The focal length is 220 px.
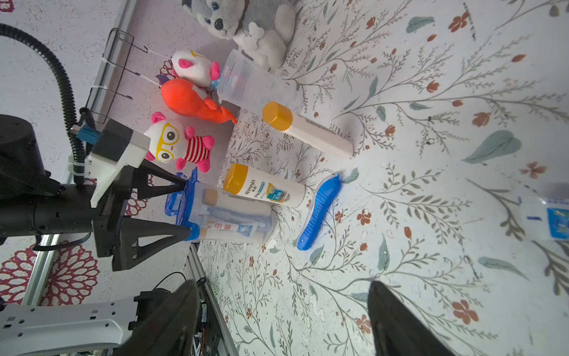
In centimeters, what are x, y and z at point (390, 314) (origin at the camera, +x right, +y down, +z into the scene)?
(3.7, 4.4, 7.9)

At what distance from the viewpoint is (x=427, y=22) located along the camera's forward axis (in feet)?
0.776

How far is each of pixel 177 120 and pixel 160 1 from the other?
1.134ft

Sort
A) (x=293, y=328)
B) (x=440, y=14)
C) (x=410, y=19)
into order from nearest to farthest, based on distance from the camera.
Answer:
(x=440, y=14)
(x=410, y=19)
(x=293, y=328)

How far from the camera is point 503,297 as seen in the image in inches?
5.89

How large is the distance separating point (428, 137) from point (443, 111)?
0.083 feet

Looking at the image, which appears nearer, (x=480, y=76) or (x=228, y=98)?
(x=480, y=76)

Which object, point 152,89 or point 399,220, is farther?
point 152,89

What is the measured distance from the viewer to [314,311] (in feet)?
0.900

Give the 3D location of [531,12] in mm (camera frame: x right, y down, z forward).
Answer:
(192, -120, 167)

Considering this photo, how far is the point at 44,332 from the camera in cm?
36.5

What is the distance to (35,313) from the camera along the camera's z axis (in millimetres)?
371

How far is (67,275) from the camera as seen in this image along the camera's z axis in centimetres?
63.9

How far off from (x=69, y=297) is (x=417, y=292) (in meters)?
0.901

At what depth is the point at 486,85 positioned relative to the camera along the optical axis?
0.594 ft

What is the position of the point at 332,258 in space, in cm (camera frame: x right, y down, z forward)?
(5.8, 9.1, 27.1)

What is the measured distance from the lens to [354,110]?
0.974 feet

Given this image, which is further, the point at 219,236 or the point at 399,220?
the point at 219,236

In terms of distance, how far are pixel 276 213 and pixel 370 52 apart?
0.277 m

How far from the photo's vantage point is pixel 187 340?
0.289 feet

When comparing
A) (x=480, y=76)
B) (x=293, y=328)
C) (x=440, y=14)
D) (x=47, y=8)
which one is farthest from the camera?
(x=47, y=8)

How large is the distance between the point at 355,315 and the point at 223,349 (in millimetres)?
326
